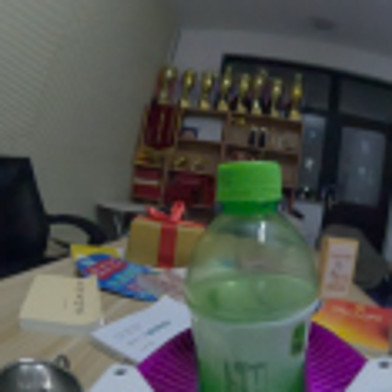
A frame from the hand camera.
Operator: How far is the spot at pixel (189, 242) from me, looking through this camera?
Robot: 2.5 feet
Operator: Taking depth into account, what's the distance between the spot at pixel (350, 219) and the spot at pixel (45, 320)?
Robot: 11.3 feet
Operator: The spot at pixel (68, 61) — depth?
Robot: 6.1 feet
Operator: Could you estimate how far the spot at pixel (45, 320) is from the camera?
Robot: 1.1 feet
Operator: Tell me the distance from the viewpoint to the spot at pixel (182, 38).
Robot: 11.7 feet
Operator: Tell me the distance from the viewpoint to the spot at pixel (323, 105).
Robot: 10.5 feet
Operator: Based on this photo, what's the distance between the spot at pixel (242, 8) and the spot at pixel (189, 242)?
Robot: 10.2 feet
